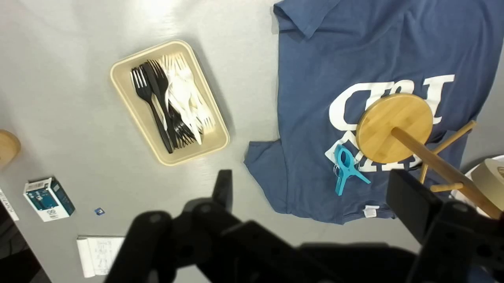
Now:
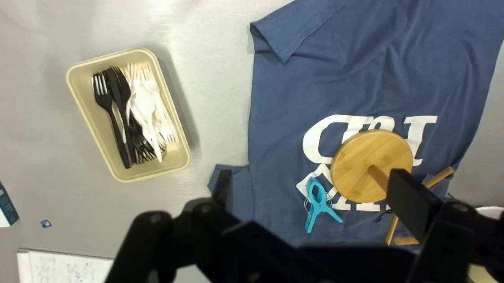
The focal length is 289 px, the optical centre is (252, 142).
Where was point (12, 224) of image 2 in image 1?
[70, 214]
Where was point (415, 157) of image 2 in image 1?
[434, 115]
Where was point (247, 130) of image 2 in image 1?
[276, 106]
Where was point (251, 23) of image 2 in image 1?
[275, 5]
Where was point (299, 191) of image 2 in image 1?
[327, 158]
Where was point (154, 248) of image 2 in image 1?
on the gripper
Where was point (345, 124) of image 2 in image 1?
[368, 91]
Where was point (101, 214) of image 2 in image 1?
[148, 198]
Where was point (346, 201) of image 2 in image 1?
[372, 163]
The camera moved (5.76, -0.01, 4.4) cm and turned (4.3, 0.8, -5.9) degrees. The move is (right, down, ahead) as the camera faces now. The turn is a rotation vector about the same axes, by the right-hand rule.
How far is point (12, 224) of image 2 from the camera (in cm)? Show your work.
Same point in image 1: (70, 214)
Lens distortion: small
Corrected for the turn = (70, 214) rotated by (-4.3, -0.8, 5.9) degrees = (53, 218)
Shift in x = 53 − 12 = 41 px
Pixels from centre = 53 − 252 = -199 px
Depth = (focal length × move right − pixels from centre × move ahead) / shift = (289 × 5.76 − (-199) × 4.4) / 41 = (1664.64 − (-875.6)) / 41 = 2540.24 / 41 = 62.0 cm
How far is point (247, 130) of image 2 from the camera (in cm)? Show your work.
Same point in image 1: (276, 106)
Lens distortion: small
Corrected for the turn = (276, 106) rotated by (-4.3, -0.8, 5.9) degrees = (274, 130)
Shift in x = 274 − 247 = 27 px
Pixels from centre = 274 − 252 = 22 px
Depth = (focal length × move right − pixels from centre × move ahead) / shift = (289 × 5.76 − 22 × 4.4) / 27 = (1664.64 − 96.8) / 27 = 1567.84 / 27 = 58.1 cm
